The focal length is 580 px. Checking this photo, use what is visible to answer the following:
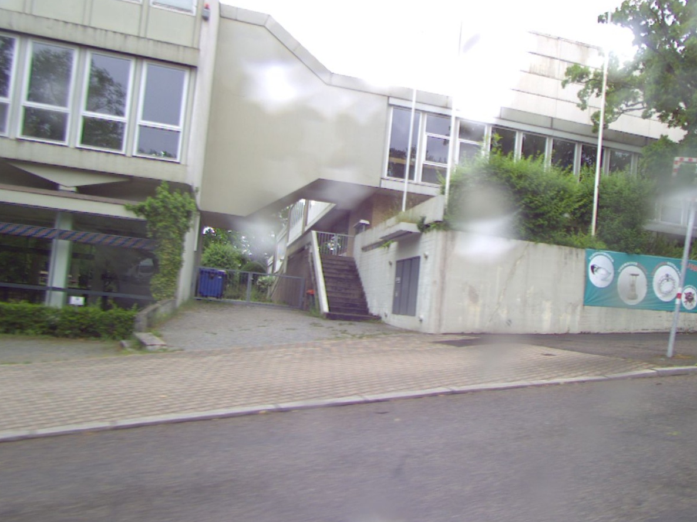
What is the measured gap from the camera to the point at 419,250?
14.7 m

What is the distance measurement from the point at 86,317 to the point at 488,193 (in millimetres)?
11047

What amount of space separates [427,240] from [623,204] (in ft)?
18.2

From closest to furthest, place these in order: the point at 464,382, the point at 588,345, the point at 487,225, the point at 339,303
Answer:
the point at 464,382 → the point at 588,345 → the point at 487,225 → the point at 339,303

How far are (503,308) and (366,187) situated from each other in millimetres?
12191

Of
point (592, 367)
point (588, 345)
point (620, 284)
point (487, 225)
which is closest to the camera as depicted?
point (592, 367)

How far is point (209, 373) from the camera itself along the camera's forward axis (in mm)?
7720

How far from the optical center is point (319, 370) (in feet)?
26.3

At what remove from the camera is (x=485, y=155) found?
14.5 m

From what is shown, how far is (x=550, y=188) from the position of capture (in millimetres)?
14522

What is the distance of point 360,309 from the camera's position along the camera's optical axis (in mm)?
19437

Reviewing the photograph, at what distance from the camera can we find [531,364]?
895cm

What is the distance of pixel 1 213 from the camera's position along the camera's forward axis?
19.8m

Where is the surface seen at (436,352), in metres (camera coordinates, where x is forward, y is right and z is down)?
(9.97, 1.55, 1.53)

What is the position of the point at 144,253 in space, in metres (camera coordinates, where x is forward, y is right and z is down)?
(20.23, -6.93, -0.26)

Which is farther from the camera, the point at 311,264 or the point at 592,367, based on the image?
the point at 311,264

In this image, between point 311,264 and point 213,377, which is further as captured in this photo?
point 311,264

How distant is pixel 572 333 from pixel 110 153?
44.3ft

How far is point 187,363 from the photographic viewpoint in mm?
8433

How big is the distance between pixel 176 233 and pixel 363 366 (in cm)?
1021

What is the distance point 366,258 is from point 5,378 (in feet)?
46.6

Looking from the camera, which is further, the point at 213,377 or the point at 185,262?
the point at 185,262

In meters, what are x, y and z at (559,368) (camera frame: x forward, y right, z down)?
(8.66, 3.25, 1.59)
